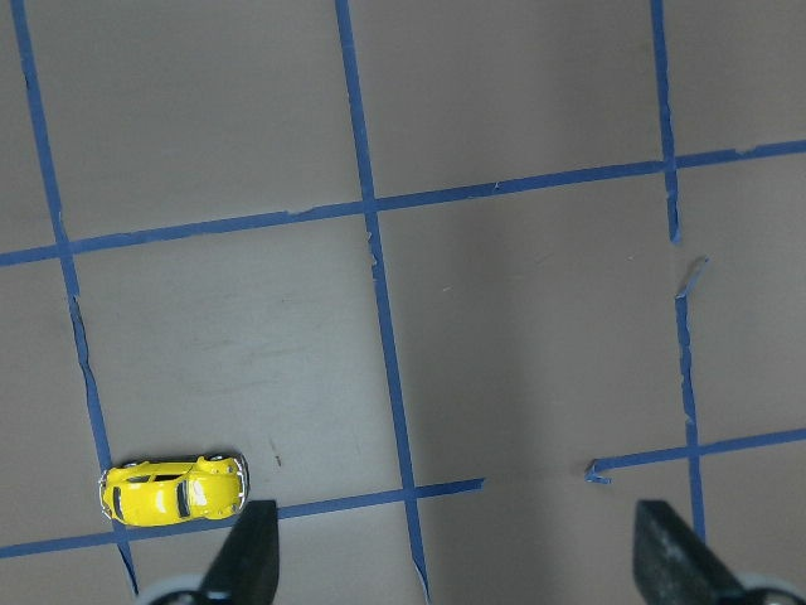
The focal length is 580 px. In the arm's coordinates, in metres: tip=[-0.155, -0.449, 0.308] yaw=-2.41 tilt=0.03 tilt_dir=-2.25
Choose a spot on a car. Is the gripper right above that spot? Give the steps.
Car: pixel (174, 493)
Spot straight below the gripper: (411, 336)
Gap right in the image ~ -0.185 m
Gap up in the image ~ -0.113 m
Image right, in the arm's axes = (cos(yaw), sin(yaw)) = (cos(-2.41), sin(-2.41)) = (-0.744, -0.668)
Image up, in the arm's axes = (-sin(yaw), cos(yaw)) = (0.668, -0.744)
Move = gap right * image right + gap up * image up = -0.185 * (-0.744, -0.668) + (-0.113) * (0.668, -0.744) = (0.062, 0.208) m
Goal = tip + move = (-0.155, -0.449) + (0.062, 0.208) = (-0.093, -0.241) m
Distance to move = sqrt(0.062**2 + 0.208**2) = 0.217 m
Lined up (within 0.02 m)? 0.217 >= 0.02, so no
